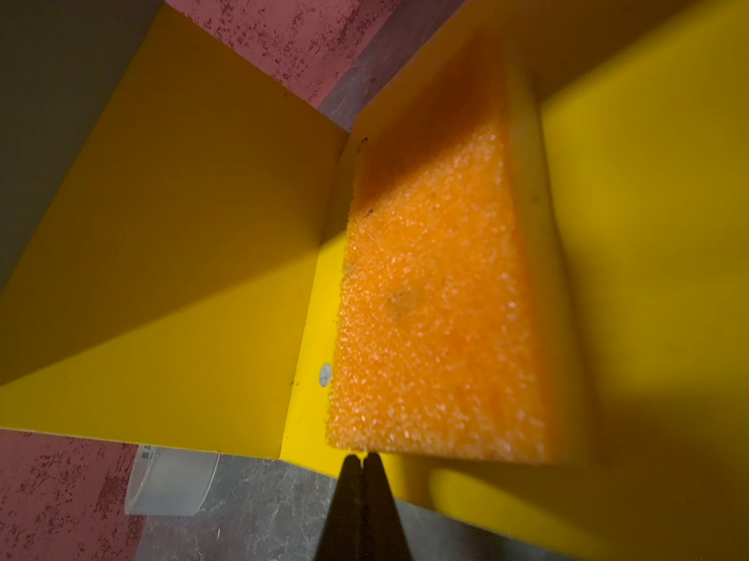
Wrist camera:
Query: Check the length of the orange sponge. Measure in centimeters. Number only.
Result: 11.0
Query: The orange sponge is how far from the camera? Measure in centimeters. Number only.
Result: 7.6
